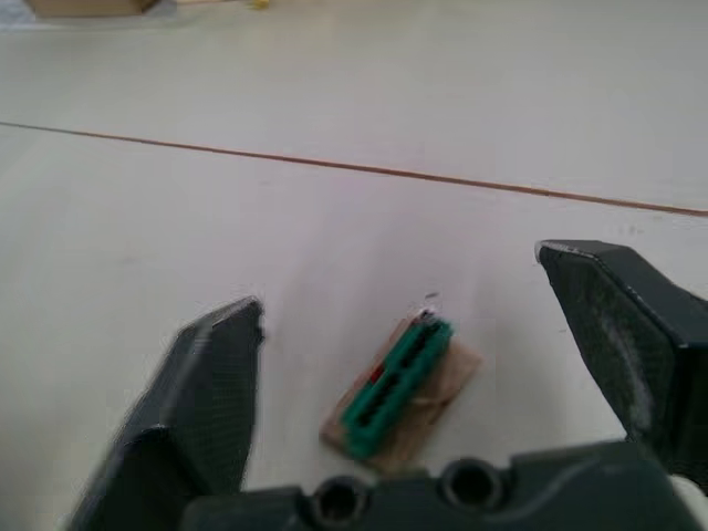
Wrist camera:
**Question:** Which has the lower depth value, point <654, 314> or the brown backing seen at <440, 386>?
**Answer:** Point <654, 314>.

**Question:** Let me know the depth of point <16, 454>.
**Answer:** 5.1 inches.

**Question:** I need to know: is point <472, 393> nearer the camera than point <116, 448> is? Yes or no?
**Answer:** No.

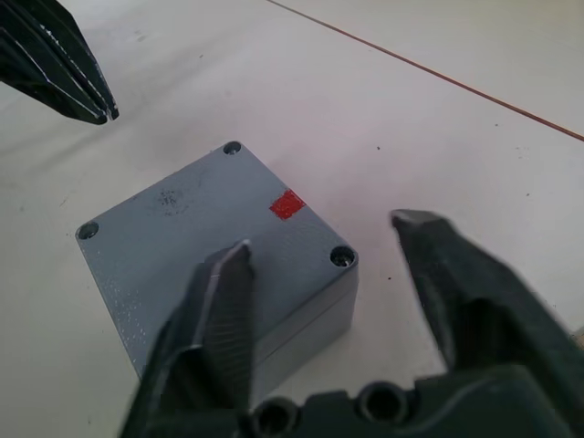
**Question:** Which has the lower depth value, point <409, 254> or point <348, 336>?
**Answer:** Point <409, 254>.

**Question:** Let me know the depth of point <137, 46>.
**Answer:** 11.8 inches.

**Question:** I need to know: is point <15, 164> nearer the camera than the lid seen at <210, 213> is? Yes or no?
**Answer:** No.

